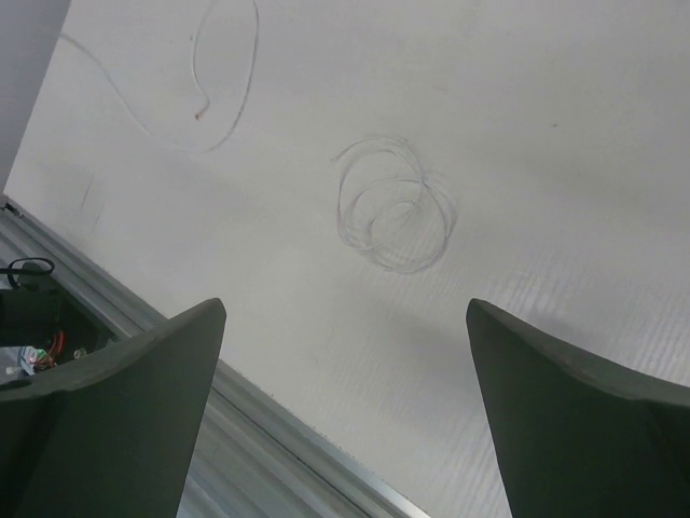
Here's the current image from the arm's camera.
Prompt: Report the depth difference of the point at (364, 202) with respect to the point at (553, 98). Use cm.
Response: 5.5

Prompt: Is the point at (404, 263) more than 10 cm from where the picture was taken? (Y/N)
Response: Y

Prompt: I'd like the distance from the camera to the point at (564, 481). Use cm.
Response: 8.4

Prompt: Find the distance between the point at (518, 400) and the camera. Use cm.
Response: 10.7

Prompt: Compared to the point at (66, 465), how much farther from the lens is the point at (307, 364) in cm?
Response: 25.7

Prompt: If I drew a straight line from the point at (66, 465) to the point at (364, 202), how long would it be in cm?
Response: 27.2

